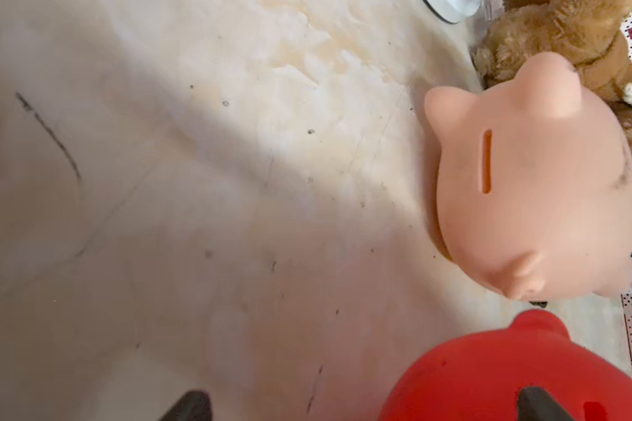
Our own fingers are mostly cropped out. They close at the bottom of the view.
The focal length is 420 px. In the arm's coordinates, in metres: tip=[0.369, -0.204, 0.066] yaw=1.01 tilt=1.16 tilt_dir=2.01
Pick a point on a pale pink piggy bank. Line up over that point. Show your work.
Pale pink piggy bank: pixel (536, 189)
Where the gripper would land: (221, 400)
Error right in the image ≈ 0.102 m
Error up in the image ≈ 0.077 m
Image right, in the arm's axes = (cos(yaw), sin(yaw)) = (cos(1.01), sin(1.01)) = (0.532, 0.847)
Image up, in the arm's axes = (-sin(yaw), cos(yaw)) = (-0.847, 0.532)
Move = error right × image right + error up × image up = 0.102 × (0.532, 0.847) + 0.077 × (-0.847, 0.532) = (-0.011, 0.127) m
Target = tip + move = (0.369, -0.204) + (-0.011, 0.127) = (0.358, -0.077) m
Distance to move = √((-0.011)² + 0.127²) = 0.127 m
Lined up to begin with (within 0.02 m)? 0.127 ≥ 0.02, so no
